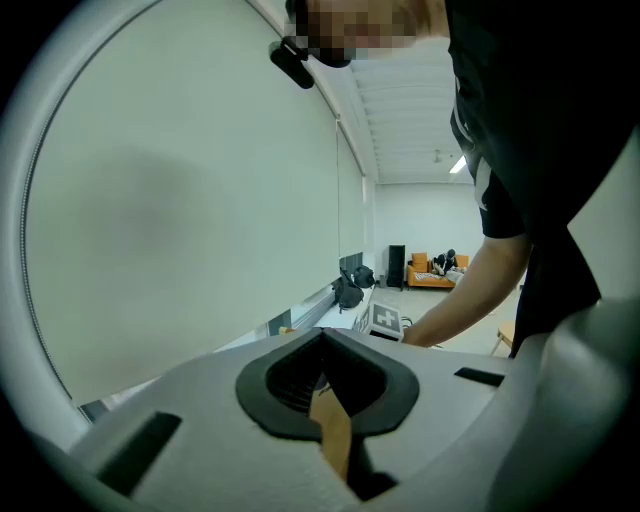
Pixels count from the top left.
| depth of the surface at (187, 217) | 32.8 cm |
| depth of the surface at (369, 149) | 241.7 cm |
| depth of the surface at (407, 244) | 356.4 cm |
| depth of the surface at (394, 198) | 371.2 cm |
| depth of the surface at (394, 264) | 355.5 cm |
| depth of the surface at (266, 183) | 59.9 cm |
